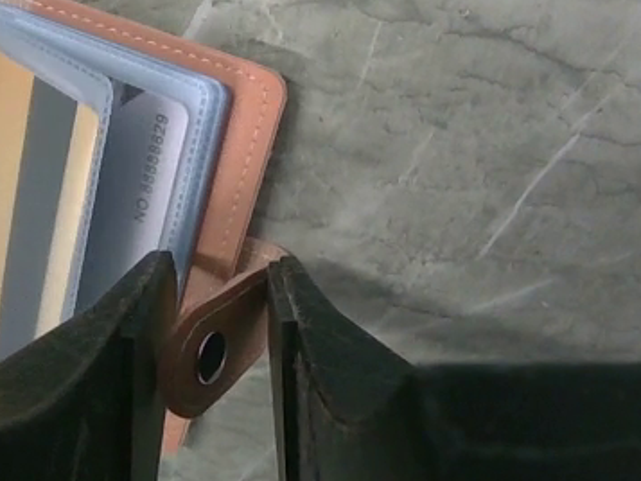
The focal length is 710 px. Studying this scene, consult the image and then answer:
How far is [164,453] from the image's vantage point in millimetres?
194

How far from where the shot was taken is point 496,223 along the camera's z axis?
15.0 cm

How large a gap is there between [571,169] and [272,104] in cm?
6.1

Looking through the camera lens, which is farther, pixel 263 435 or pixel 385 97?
pixel 263 435

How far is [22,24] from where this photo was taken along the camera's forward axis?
146 millimetres

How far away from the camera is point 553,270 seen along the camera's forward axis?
0.498 ft

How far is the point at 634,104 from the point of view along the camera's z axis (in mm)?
135

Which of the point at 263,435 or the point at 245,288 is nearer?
the point at 245,288

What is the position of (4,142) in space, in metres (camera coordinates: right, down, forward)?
(-0.065, -0.020, 0.138)

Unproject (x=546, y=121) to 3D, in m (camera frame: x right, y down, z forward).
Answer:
(0.043, -0.023, 0.140)

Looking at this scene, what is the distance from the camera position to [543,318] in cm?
15.7

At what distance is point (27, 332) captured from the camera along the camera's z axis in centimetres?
15.2

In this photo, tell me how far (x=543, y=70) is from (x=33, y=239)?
0.107m

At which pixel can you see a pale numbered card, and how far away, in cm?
(146, 178), 14.9 cm

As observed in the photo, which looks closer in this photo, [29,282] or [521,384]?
[521,384]

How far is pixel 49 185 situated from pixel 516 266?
9.7cm

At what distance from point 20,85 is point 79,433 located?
0.087m

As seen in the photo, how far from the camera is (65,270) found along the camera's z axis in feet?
0.466
